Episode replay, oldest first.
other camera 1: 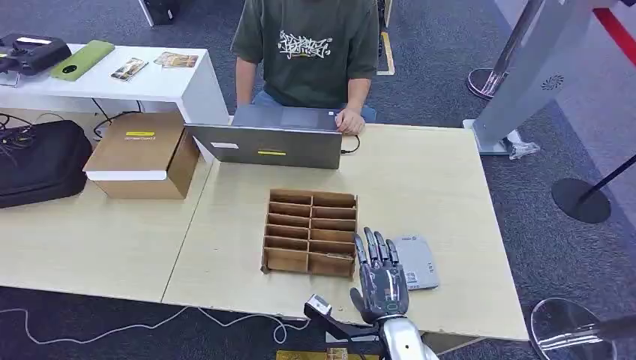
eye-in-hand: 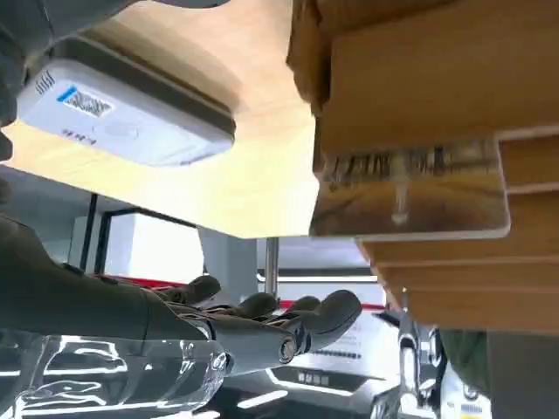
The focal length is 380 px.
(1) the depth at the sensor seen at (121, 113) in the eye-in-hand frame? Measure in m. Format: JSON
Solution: {"answer_m": 0.22}
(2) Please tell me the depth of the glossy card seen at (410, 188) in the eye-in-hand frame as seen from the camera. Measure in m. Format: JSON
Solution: {"answer_m": 0.12}
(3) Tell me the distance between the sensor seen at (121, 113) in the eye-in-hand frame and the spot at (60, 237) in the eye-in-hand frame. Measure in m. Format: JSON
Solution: {"answer_m": 4.76}
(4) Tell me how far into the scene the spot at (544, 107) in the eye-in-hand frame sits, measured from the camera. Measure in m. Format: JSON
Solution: {"answer_m": 0.11}
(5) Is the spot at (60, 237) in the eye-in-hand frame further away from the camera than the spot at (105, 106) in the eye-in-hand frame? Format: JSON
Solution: {"answer": true}
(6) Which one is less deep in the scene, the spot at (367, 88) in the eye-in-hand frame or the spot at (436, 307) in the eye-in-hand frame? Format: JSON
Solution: {"answer": "spot at (367, 88) in the eye-in-hand frame"}
